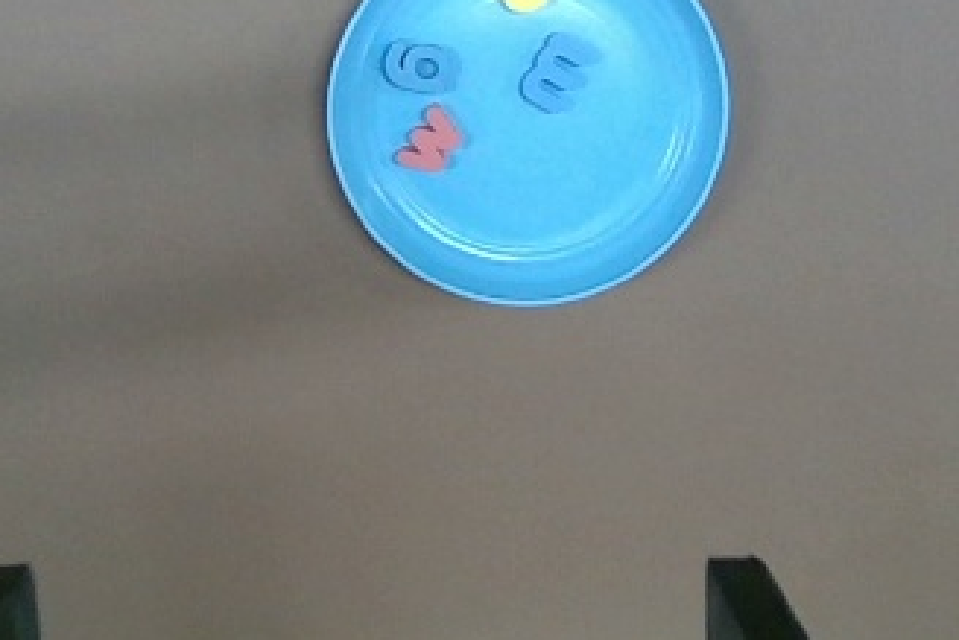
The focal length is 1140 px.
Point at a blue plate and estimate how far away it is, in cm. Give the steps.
Position in the image: (533, 86)
Edges: (328, 109), (729, 109)
Apparent span = 729 - 328 = 401 px
Physical span: about 19.7 cm
Distance = focal length * physical span / apparent span = 1140 * 19.7 / 401 = 56.0 cm
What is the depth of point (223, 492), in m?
0.633
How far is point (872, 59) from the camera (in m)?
0.571
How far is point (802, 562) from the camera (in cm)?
64.0
